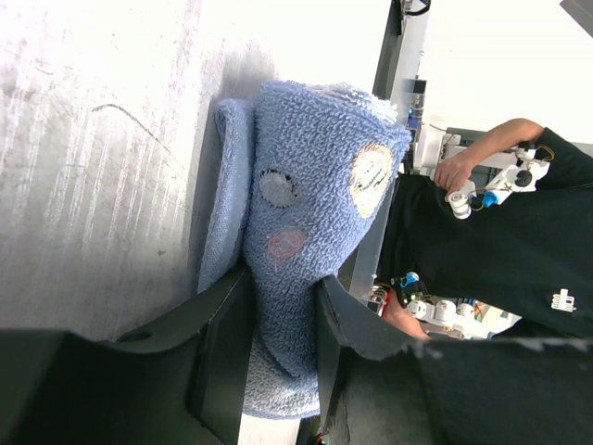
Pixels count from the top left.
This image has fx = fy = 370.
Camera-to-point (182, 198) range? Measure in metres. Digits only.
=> 0.110
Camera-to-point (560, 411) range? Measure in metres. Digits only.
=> 0.029
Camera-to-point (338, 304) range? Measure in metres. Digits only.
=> 0.096
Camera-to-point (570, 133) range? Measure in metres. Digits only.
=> 2.039
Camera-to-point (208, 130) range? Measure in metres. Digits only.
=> 0.115
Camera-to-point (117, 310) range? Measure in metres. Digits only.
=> 0.093
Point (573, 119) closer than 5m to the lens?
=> Yes
